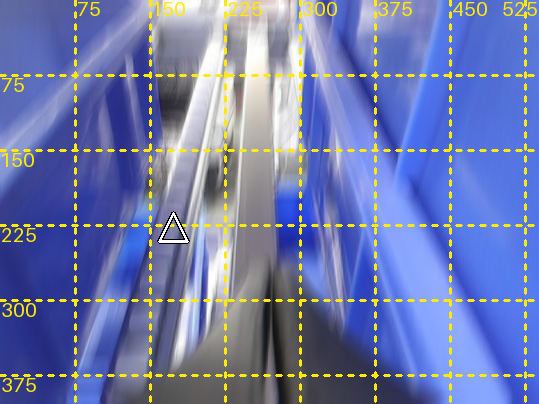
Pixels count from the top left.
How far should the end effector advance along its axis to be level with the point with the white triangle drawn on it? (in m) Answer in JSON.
{"estimate_m": 0.260}
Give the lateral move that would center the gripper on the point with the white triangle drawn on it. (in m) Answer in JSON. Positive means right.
{"right_m": -0.089}
